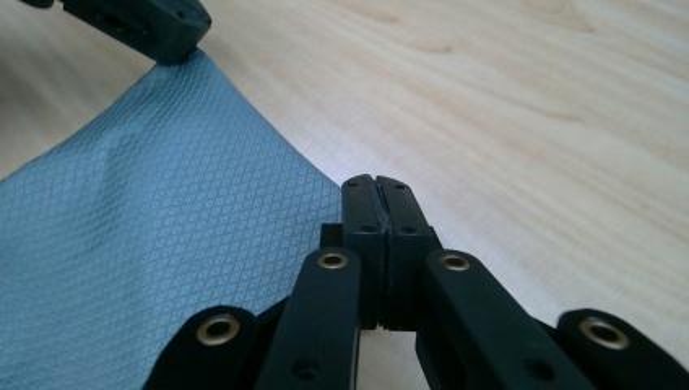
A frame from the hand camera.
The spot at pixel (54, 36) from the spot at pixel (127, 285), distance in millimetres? About 141mm.
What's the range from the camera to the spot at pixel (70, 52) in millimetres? About 165mm.
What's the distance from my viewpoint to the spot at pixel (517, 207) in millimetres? About 129mm.
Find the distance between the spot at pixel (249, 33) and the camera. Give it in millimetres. About 174mm.
